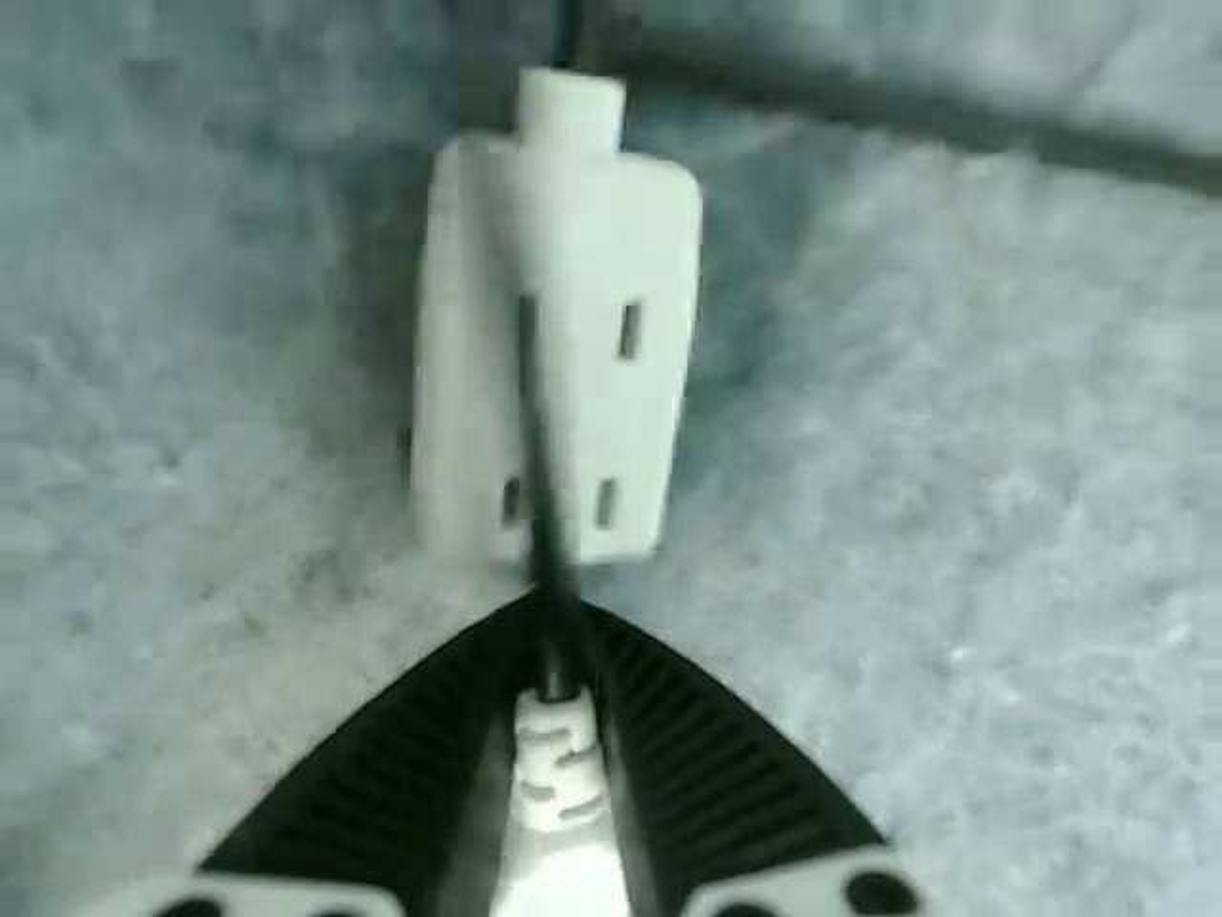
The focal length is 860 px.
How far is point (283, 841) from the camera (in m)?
0.081
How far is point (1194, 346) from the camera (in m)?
0.137
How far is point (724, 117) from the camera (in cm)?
11.0
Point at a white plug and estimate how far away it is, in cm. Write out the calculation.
Pixel: (575, 224)
Edges: (421, 306), (692, 328)
Size in pixels = sqrt((692 - 421)^2 + (328 - 306)^2) = 272 px
Real size ≈ 3.1 cm
Depth = focal length * real size / size in pixels = 860 * 3.1 / 272 = 9.8 cm
